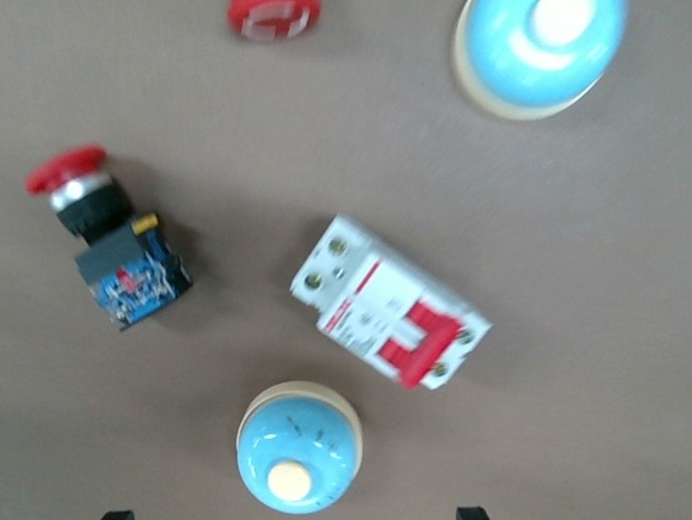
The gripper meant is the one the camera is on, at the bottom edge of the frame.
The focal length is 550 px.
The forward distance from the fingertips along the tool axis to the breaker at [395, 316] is 4.3 cm.
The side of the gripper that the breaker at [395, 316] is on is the right.
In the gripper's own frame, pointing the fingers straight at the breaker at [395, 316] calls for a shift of 3.5 cm to the right and 5.6 cm up.
